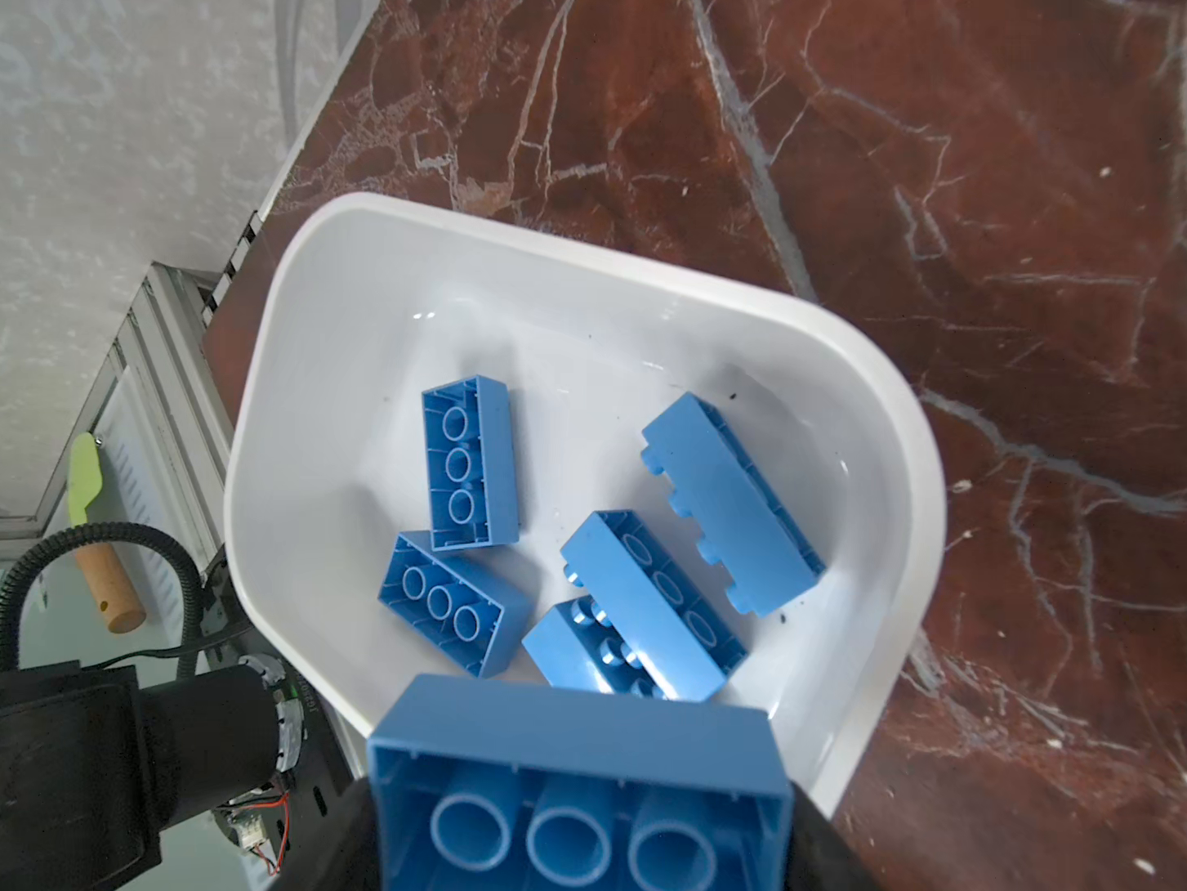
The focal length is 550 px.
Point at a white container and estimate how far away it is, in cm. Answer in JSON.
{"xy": [415, 297], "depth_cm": 25.4}
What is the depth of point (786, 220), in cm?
18.7
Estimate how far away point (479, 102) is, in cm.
25.6
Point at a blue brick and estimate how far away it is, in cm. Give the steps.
Location: (583, 819)
Edges: (375, 799), (787, 845)
Size in the image = sqrt((787 - 375)^2 + (845 - 799)^2) = 415 px
Real size ≈ 6.1 cm
Distance = focal length * real size / size in the image = 550 * 6.1 / 415 = 8.1 cm
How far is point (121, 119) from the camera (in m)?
0.342
